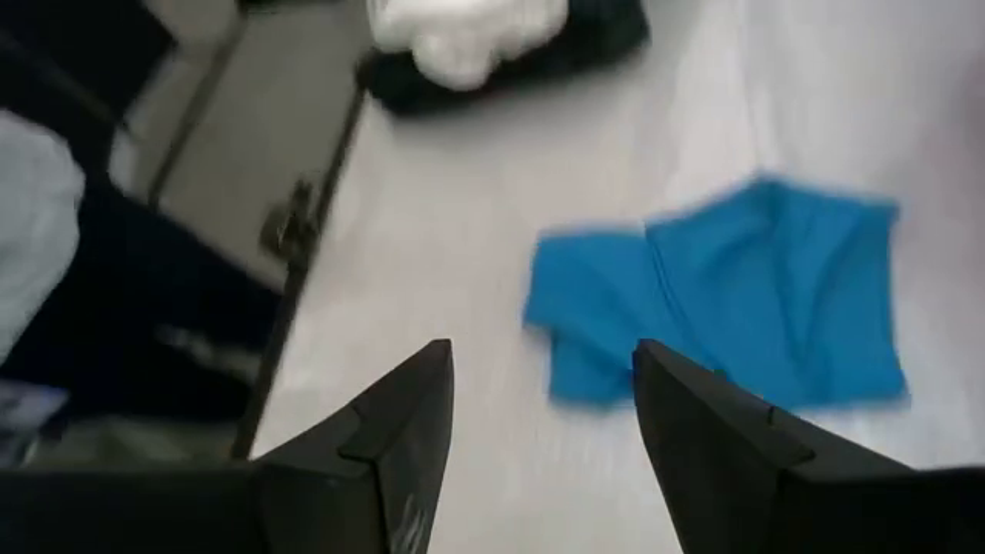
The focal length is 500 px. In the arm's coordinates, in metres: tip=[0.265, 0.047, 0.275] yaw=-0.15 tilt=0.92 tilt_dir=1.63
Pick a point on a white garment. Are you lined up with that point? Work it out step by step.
White garment: pixel (459, 36)
Where the gripper would land if it went straight down: (618, 503)
Offset right in the image ≈ -0.093 m
Offset up in the image ≈ 0.405 m
Image right, in the arm's axes = (cos(yaw), sin(yaw)) = (cos(-0.15), sin(-0.15)) = (0.989, -0.149)
Image up, in the arm's axes = (-sin(yaw), cos(yaw)) = (0.149, 0.989)
Move = offset right × image right + offset up × image up = -0.093 × (0.989, -0.149) + 0.405 × (0.149, 0.989) = (-0.032, 0.414) m
Goal = tip + move = (0.265, 0.047) + (-0.032, 0.414) = (0.233, 0.461) m
Length of the move = √((-0.032)² + 0.414²) = 0.415 m
Lined up (within 0.02 m)? 0.415 ≥ 0.02, so no
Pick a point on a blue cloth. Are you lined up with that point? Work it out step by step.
Blue cloth: pixel (747, 282)
Where the gripper would land if it went straight down: (618, 503)
Offset right in the image ≈ 0.109 m
Offset up in the image ≈ 0.139 m
Image right, in the arm's axes = (cos(yaw), sin(yaw)) = (cos(-0.15), sin(-0.15)) = (0.989, -0.149)
Image up, in the arm's axes = (-sin(yaw), cos(yaw)) = (0.149, 0.989)
Move = offset right × image right + offset up × image up = 0.109 × (0.989, -0.149) + 0.139 × (0.149, 0.989) = (0.129, 0.121) m
Goal = tip + move = (0.265, 0.047) + (0.129, 0.121) = (0.394, 0.168) m
Length of the move = √(0.129² + 0.121²) = 0.177 m
Lined up (within 0.02 m)? 0.177 ≥ 0.02, so no
